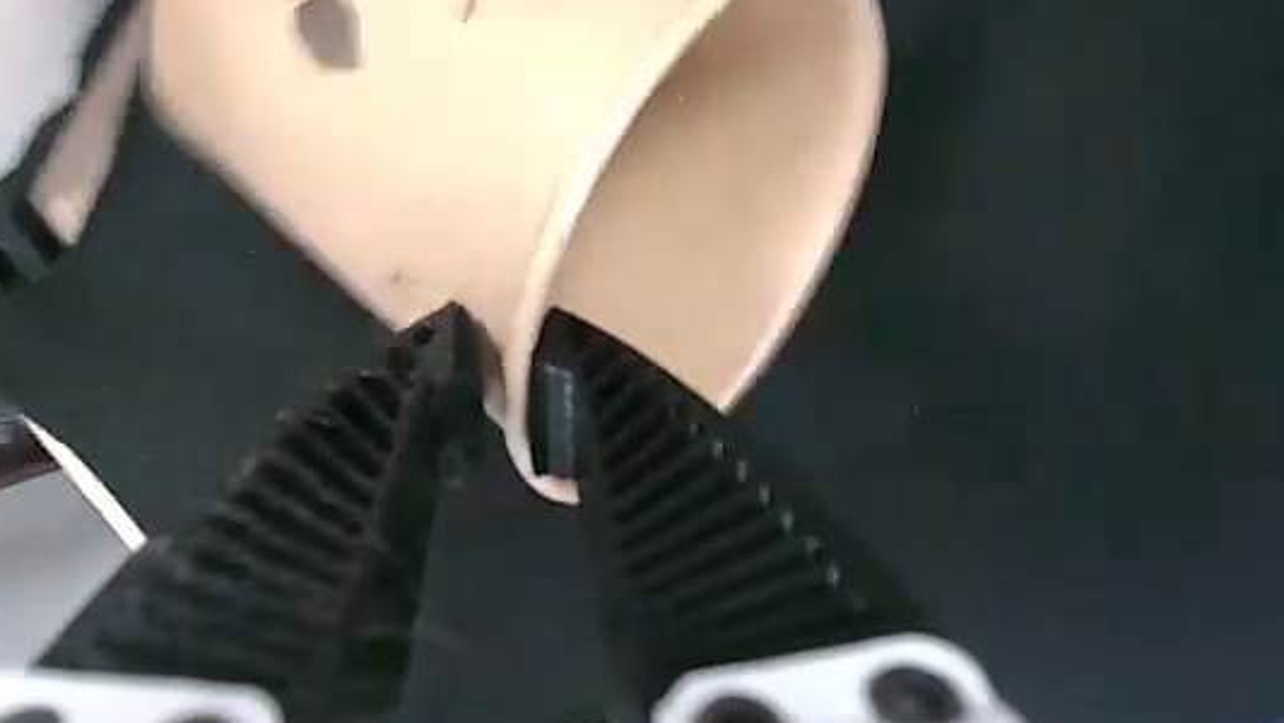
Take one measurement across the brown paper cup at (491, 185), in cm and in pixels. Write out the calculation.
Physical size ≈ 12.3 cm
Edges: (169, 122), (829, 251)
Size in pixels = √((829 - 169)² + (251 - 122)²) = 672 px
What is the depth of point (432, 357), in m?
0.124
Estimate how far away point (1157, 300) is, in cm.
22.7
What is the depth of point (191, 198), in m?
0.228
